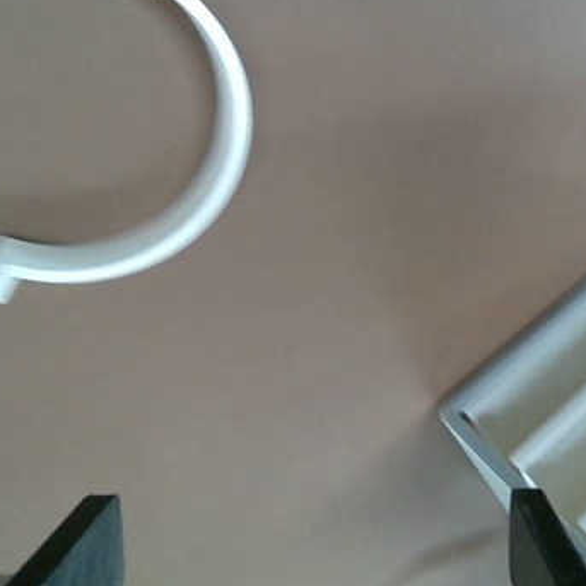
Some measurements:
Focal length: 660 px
Input: Is moving up or moving down in the wrist cam view what aims the gripper at the white C-shaped strip?
Output: Up.
Input: Where is the white C-shaped strip left-right relative to the gripper fingers, and how far in centimetres? Spell it out.
Output: Left: sixteen centimetres.
Input: Is the white C-shaped strip beyond where the jaws end up after a 30 centimetres advance along their pointing direction? Yes or no?
Output: No.
